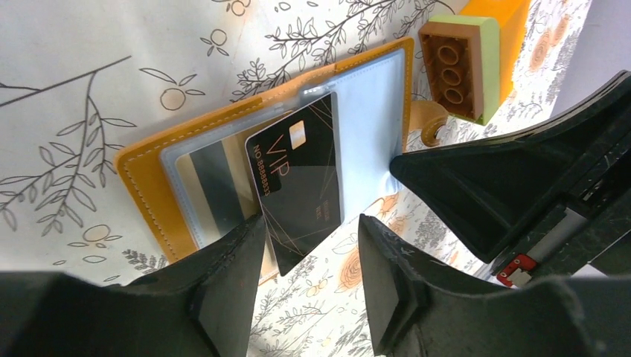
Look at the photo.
How far do you reckon the orange card holder @ (141, 178) is from the black VIP credit card @ (301, 186) in centimetres? Just the number.
7.2
i need the depth for the black VIP credit card @ (301, 186)
In centimetres, please. Just the number.
15.8
Which is nearer to the camera, would you say: point (173, 207) or point (63, 154)?
point (63, 154)
Let me know the depth of the orange card holder @ (141, 178). In centimetres, please. Just the number.
11.0
Find the difference in distance from the camera, point (274, 109) versus point (16, 178). In centimetres, please. Just the number.
3.9
Taking 5 cm as the threshold, is point (187, 128) beyond it from the camera?
yes
Distance, point (187, 140) to point (32, 30) in centimetres? Just the number.
4.9
Give the depth of point (187, 140) relative to the camera. In centimetres, please. Just the number.
11.4
